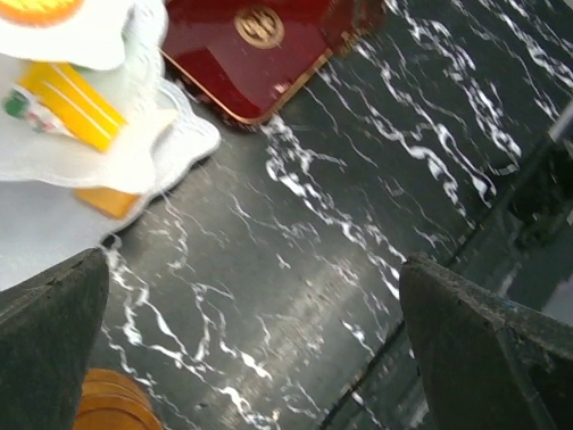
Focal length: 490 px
How far does the camera sit from the spot at (x=275, y=46)?
[A] 0.900 meters
[B] 1.456 meters
[C] 0.556 meters
[D] 2.354 meters
Answer: C
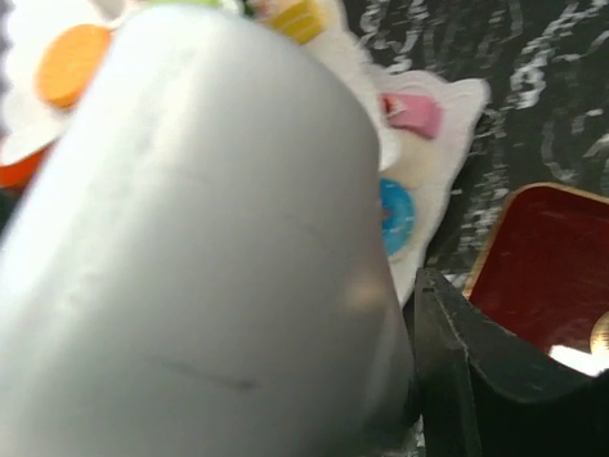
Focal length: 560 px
How far does the camera sit from the spot at (x=592, y=263)?
[A] 0.376 meters
[B] 0.913 meters
[C] 0.586 meters
[D] 0.242 meters
Answer: A
